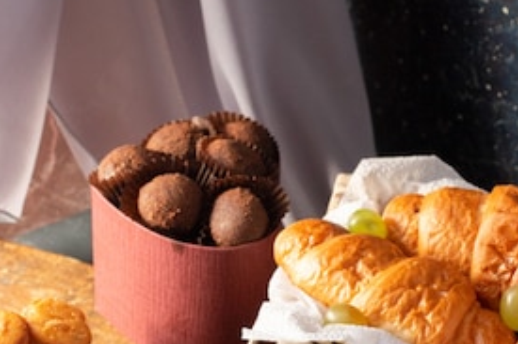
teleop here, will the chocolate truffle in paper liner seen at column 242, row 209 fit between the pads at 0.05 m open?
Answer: Yes
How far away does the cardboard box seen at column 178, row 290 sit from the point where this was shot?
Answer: Roughly 1.35 m
